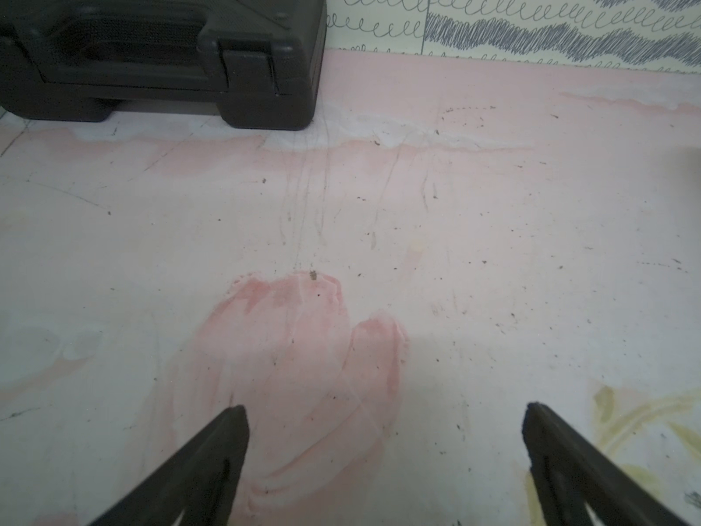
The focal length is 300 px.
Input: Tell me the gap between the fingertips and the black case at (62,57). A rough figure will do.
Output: 30 centimetres
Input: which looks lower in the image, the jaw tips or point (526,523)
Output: point (526,523)
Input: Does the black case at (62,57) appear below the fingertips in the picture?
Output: no
